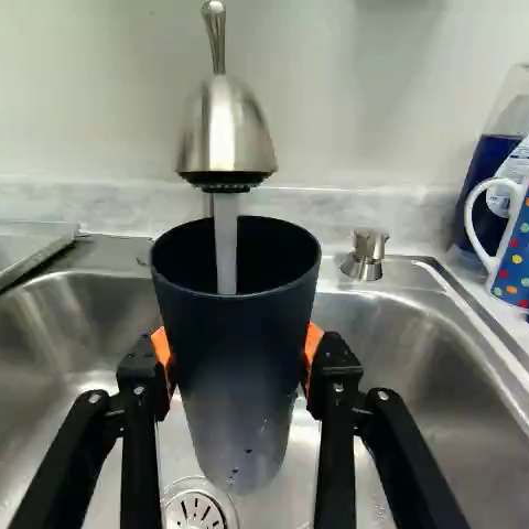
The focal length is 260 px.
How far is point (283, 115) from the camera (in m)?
0.373
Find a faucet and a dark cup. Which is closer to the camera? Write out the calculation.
Faucet: at (362, 265), depth: about 35.0 cm
Dark cup: at (237, 344), depth: about 9.7 cm
Compare the depths: 9.7 < 35.0
Closer: dark cup
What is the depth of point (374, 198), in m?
0.394
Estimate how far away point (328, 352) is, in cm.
13.0
